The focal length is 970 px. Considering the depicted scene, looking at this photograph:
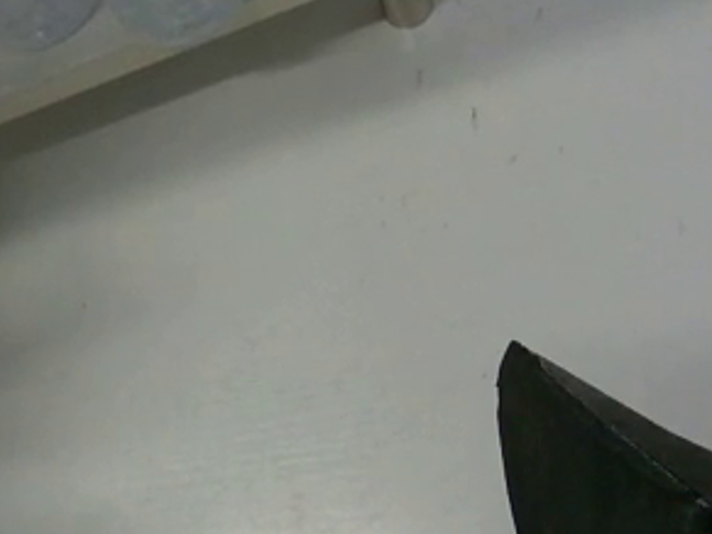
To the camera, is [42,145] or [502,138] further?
[42,145]

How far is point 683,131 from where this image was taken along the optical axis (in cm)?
41.3

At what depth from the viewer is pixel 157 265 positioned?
0.456 m

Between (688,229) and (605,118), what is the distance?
0.062 m

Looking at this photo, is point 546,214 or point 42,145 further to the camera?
point 42,145

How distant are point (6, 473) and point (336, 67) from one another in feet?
0.822

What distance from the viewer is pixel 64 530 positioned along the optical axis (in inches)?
16.12

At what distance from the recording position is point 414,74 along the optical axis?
0.463m

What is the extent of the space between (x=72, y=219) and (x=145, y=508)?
0.525 feet

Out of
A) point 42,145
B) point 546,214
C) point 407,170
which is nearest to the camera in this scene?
point 546,214

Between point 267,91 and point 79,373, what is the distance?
167 mm

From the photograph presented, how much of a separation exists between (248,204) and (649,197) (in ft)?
0.584

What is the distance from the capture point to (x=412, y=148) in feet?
1.459

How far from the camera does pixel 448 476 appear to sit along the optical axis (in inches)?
14.84

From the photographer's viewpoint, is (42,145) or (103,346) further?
(42,145)

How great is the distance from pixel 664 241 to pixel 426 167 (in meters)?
0.106

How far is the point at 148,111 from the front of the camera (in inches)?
19.67

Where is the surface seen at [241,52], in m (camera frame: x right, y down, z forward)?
(-0.061, -0.112, 0.499)

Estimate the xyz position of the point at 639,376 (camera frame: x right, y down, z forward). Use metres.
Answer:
(0.105, 0.041, 0.374)

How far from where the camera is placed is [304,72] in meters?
0.481

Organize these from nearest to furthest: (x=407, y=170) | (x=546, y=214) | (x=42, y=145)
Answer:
(x=546, y=214), (x=407, y=170), (x=42, y=145)

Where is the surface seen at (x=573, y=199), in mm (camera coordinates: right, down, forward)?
(90, -28, 413)

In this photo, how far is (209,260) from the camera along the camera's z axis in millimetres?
448
